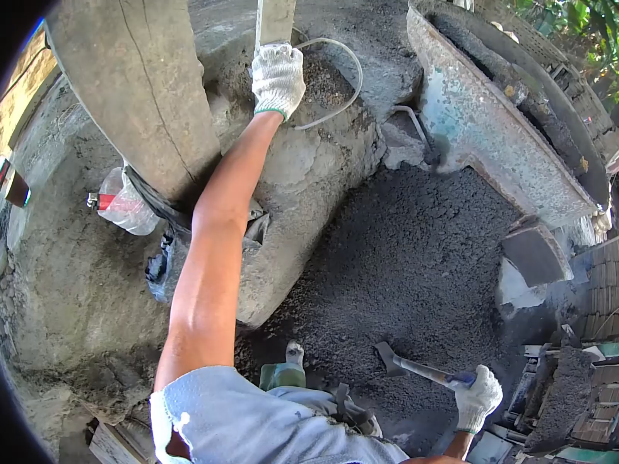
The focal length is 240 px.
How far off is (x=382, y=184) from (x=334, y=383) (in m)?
1.11

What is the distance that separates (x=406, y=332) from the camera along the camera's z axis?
99.0 cm

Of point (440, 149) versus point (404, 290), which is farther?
point (404, 290)

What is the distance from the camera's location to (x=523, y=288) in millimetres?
924

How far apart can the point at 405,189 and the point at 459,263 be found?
36.1 centimetres

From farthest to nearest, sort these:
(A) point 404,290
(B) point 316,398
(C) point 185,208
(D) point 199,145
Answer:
(A) point 404,290 → (B) point 316,398 → (C) point 185,208 → (D) point 199,145

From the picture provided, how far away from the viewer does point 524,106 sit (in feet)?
2.32

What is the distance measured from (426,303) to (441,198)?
44.8 cm

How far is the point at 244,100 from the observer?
22.57 inches

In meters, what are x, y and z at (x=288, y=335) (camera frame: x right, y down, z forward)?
(-0.123, 0.560, 1.207)

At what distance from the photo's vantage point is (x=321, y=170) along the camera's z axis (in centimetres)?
78.0

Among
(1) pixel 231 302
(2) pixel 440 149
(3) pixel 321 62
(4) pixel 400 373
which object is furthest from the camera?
(4) pixel 400 373

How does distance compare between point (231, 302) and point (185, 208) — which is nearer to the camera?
point (231, 302)

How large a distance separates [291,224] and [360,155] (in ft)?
1.26

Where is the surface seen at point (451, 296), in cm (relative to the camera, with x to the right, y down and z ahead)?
(59.7, 27.5, 85.1)

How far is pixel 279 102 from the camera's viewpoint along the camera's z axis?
366mm

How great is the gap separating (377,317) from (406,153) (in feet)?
2.42

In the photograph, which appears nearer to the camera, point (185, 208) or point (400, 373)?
point (185, 208)

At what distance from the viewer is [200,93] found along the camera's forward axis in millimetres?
213

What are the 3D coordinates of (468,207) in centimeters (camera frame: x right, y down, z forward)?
(56.7, -9.1, 71.6)

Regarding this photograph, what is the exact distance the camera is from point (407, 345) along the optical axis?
102.4cm

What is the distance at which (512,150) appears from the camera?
0.52m

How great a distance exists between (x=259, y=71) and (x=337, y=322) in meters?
1.08
